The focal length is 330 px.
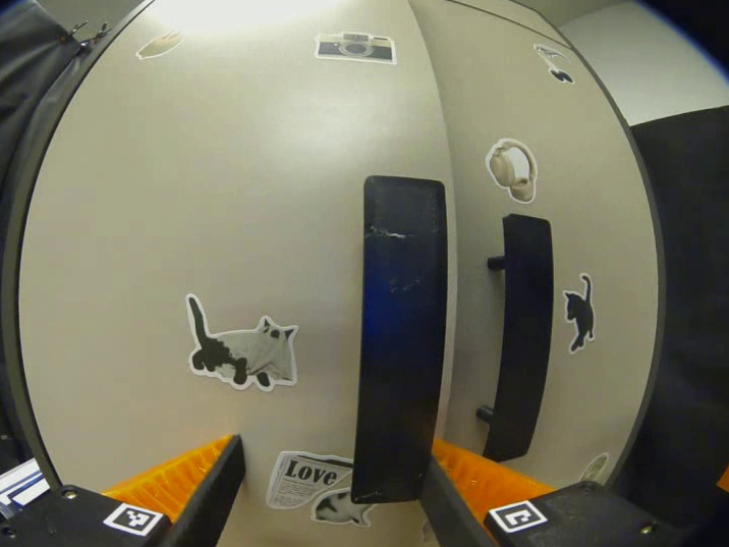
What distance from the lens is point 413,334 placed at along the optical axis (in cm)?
11.3

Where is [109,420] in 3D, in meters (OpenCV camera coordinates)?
(-0.136, 0.088, 0.118)

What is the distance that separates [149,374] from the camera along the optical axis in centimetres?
12.6

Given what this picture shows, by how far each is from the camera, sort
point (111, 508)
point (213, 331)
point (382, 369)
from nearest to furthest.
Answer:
1. point (111, 508)
2. point (382, 369)
3. point (213, 331)

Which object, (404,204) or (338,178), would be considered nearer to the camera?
(404,204)

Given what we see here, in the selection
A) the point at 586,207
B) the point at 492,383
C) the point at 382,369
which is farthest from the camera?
the point at 586,207

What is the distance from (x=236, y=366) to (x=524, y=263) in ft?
0.481

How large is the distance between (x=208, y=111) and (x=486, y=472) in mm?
235

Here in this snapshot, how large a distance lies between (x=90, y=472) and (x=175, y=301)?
5.85 inches

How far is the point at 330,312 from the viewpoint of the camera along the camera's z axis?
0.143m

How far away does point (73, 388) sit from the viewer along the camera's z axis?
0.115 metres

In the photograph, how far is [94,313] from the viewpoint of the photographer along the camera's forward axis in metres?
0.124

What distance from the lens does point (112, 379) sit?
0.122m

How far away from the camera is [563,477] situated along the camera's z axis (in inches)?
7.02

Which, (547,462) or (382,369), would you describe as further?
(547,462)

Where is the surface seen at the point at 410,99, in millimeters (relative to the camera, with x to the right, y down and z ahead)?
(30, -114, 162)

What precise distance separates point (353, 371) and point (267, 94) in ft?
0.560

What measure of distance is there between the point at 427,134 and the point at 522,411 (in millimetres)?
171

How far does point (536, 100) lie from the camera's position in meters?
0.201

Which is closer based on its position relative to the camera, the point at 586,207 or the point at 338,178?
the point at 338,178

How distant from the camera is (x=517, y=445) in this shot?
0.139 meters

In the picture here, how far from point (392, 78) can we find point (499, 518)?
0.233 meters

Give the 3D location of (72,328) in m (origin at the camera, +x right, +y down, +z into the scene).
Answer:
(-0.155, 0.030, 0.120)
